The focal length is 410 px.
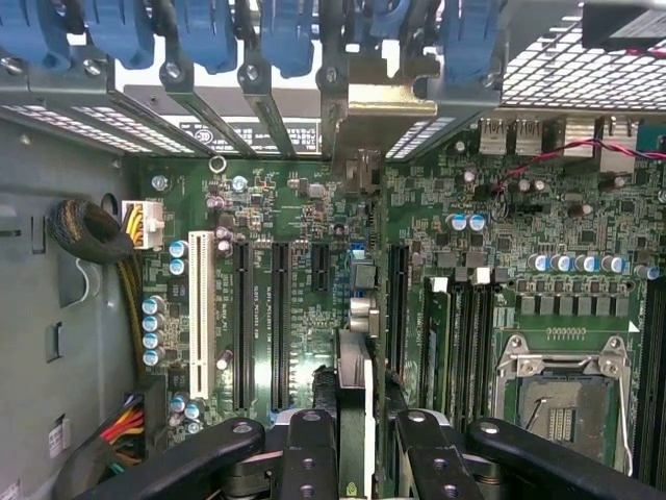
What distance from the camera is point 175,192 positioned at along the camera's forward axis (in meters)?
0.214

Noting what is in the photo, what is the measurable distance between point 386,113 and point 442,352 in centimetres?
15.0

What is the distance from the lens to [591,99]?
166 mm

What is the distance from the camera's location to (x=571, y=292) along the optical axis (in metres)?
0.222

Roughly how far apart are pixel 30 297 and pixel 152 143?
0.076 metres

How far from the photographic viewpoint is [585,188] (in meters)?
0.218

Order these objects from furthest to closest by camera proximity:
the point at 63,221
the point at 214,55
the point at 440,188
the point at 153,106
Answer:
1. the point at 440,188
2. the point at 63,221
3. the point at 153,106
4. the point at 214,55

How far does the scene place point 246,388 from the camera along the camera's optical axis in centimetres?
22.1

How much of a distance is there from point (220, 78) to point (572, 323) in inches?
8.52

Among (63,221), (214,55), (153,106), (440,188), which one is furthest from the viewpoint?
(440,188)

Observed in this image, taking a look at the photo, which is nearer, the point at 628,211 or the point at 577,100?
the point at 577,100

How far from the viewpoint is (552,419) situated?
0.742 feet

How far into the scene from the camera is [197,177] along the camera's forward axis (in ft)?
0.701

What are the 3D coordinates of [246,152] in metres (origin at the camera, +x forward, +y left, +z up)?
(0.204, 0.043, 0.051)

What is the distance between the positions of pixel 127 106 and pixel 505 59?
0.355 feet

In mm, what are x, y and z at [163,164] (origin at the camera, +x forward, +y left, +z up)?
(213, 88, 47)

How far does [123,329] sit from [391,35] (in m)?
0.189

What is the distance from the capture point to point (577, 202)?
0.717 feet

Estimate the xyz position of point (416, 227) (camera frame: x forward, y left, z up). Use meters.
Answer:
(0.218, -0.045, 0.014)

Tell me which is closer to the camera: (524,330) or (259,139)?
(259,139)

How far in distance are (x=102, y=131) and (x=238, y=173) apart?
0.072 meters

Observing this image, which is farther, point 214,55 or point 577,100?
point 577,100

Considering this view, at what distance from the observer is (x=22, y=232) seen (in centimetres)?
14.2
